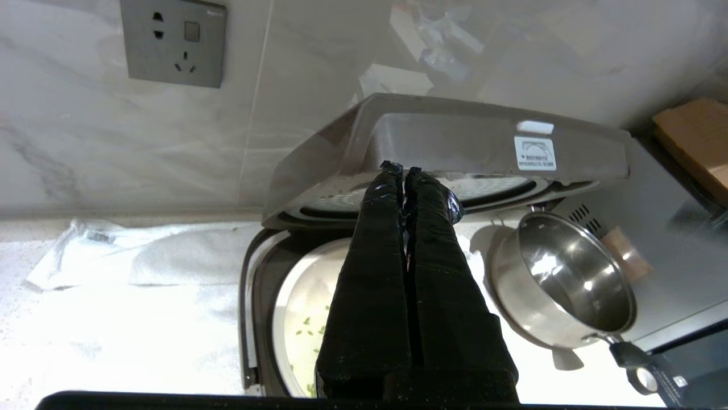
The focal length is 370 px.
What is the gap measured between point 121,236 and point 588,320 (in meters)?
0.812

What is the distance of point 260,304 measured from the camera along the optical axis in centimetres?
38.5

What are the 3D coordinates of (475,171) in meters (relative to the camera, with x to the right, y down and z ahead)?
(0.067, -0.023, 0.226)

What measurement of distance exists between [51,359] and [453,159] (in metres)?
0.490

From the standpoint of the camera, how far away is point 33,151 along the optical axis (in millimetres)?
408

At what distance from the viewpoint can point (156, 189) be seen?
506mm

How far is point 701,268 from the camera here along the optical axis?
0.618 m

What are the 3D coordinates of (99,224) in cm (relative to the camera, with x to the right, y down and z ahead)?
(-36.9, 2.0, 50.4)

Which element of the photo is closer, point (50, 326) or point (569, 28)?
point (50, 326)

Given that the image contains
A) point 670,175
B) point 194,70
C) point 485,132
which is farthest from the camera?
point 670,175

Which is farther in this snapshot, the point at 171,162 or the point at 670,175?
the point at 670,175

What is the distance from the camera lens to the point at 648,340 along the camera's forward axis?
0.687m

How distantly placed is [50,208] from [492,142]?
0.548 metres

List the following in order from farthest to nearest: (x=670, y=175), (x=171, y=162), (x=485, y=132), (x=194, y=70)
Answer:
(x=670, y=175)
(x=171, y=162)
(x=194, y=70)
(x=485, y=132)

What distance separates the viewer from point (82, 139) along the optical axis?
0.417 m

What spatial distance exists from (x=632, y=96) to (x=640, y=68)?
0.228 ft

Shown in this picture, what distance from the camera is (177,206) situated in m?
0.544

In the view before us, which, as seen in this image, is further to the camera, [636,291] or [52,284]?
[636,291]

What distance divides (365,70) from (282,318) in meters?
0.314

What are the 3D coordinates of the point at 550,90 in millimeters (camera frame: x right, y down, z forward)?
(306, -199, 613)

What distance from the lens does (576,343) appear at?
0.626 m

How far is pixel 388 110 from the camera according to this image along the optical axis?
20.9 centimetres

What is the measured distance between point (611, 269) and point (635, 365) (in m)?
0.180
